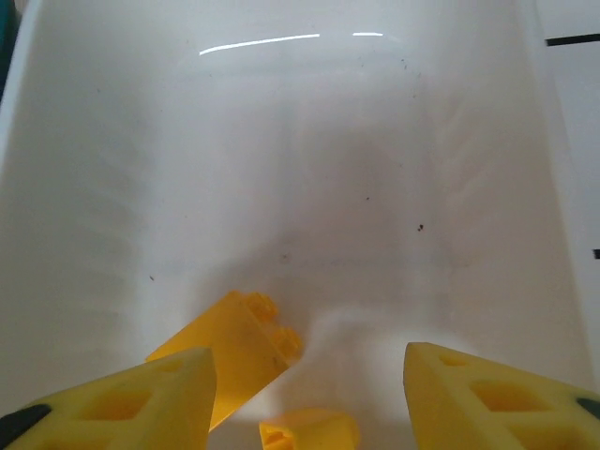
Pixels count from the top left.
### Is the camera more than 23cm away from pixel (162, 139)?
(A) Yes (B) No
B

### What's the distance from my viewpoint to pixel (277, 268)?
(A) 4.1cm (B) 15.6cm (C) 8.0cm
B

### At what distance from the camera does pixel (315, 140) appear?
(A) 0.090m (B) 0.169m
B

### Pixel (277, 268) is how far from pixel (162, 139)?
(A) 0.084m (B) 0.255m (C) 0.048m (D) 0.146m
A

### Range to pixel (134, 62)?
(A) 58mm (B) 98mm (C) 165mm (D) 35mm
C

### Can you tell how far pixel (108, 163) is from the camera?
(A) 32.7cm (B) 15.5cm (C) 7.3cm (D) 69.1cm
B

